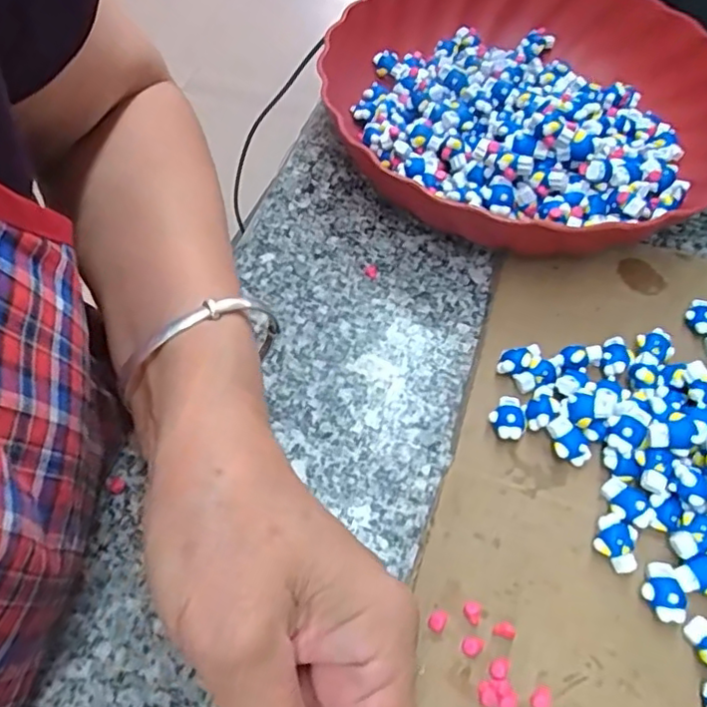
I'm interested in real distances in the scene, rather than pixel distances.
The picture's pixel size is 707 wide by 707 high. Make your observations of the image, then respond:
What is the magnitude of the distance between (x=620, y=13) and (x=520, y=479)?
1.096ft

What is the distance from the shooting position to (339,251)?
342 millimetres

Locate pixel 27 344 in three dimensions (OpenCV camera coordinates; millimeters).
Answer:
(-96, -3, 177)

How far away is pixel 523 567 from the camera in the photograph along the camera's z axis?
253 millimetres

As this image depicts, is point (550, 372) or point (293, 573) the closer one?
point (293, 573)

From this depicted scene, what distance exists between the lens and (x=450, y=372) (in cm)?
30.5

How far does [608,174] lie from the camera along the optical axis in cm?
31.8

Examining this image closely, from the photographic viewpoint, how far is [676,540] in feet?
0.83

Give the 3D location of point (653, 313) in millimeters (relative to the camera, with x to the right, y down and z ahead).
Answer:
(156, -21, 324)

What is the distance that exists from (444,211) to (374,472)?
0.13m

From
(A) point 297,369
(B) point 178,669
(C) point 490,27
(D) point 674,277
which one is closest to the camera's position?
(B) point 178,669

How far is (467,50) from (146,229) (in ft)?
0.93

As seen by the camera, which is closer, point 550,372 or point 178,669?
point 178,669

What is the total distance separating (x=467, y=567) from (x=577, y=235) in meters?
0.16

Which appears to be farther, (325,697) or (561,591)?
(561,591)

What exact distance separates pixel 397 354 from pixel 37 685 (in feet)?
0.66

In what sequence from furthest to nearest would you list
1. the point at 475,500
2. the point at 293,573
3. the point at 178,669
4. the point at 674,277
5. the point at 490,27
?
the point at 490,27
the point at 674,277
the point at 475,500
the point at 178,669
the point at 293,573

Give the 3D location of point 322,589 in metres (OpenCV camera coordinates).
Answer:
(-0.008, 0.063, 0.164)

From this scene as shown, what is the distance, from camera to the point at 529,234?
0.30m

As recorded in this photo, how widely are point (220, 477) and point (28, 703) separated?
0.14 meters

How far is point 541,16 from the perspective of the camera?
0.46 metres

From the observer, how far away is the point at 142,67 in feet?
0.91

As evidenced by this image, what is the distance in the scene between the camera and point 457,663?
0.23 meters
